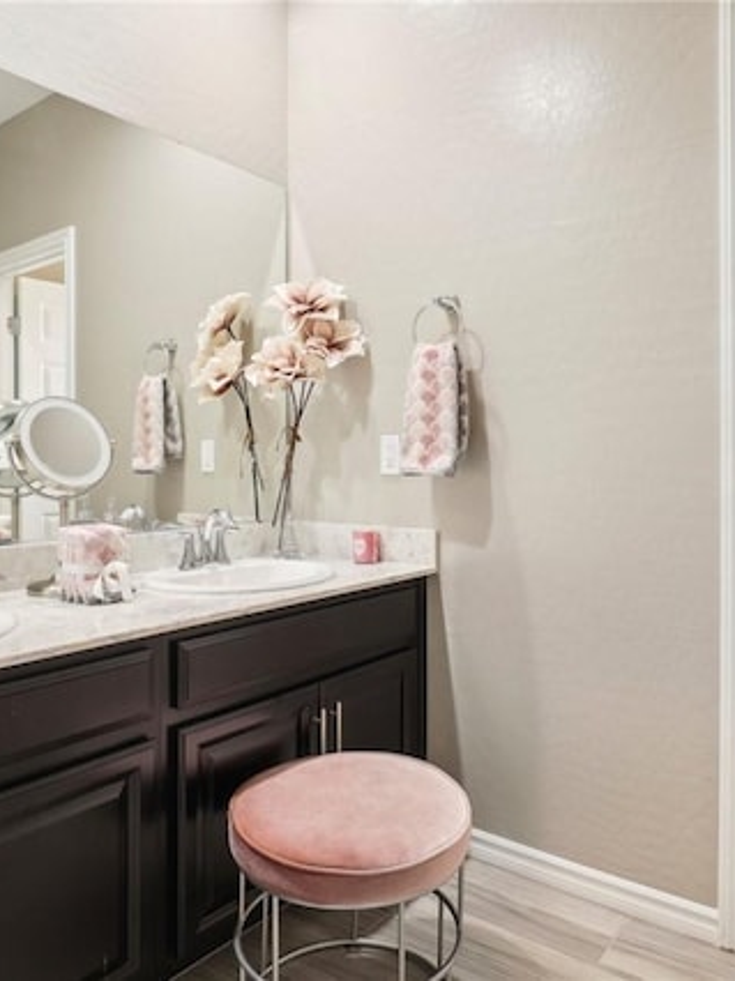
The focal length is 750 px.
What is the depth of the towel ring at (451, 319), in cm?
214.5
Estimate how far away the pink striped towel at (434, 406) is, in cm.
207.2
